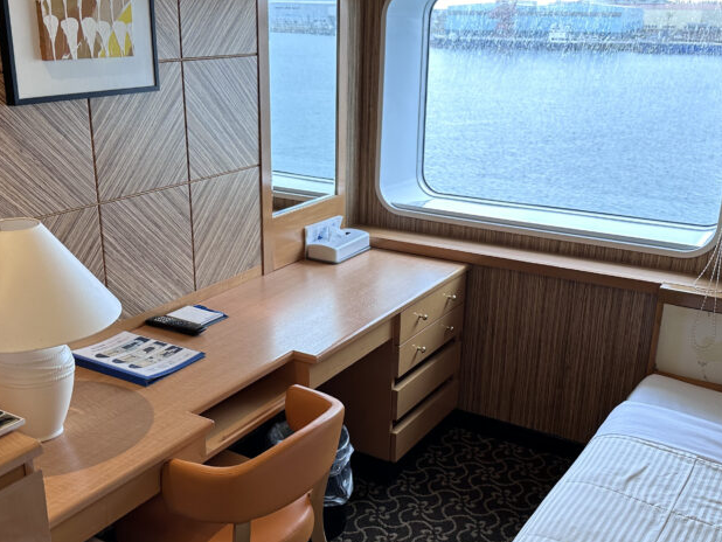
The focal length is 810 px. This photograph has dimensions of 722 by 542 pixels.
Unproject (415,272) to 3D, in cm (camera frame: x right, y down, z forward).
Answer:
(22, 1, 327)

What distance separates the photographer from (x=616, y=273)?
3.12m

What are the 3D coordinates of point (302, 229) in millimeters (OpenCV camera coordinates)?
(-248, -172, 3384)

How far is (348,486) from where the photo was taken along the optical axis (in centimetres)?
276

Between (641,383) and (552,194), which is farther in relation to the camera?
(552,194)

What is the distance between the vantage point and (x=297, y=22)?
3.34m

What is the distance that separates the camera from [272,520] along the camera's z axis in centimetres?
215

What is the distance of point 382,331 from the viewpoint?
2881mm

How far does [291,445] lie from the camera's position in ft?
6.19

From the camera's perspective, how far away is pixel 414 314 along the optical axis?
303cm

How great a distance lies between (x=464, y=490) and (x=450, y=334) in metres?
0.64

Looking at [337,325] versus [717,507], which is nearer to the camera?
[717,507]

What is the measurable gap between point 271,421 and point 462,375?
3.62 feet

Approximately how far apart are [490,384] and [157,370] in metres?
1.72

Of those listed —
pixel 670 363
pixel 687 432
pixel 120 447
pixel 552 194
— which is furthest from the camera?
pixel 552 194

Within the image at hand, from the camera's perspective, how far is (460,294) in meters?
3.42

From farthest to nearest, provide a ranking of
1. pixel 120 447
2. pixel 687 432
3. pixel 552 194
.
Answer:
pixel 552 194, pixel 687 432, pixel 120 447

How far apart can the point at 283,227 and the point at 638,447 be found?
1565 mm

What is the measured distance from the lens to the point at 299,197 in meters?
3.44

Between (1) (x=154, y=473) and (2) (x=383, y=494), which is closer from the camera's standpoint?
(1) (x=154, y=473)

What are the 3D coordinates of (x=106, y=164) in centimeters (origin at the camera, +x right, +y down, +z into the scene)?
(-76, -32, 239)

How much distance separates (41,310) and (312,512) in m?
0.96

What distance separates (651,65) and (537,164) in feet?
2.00
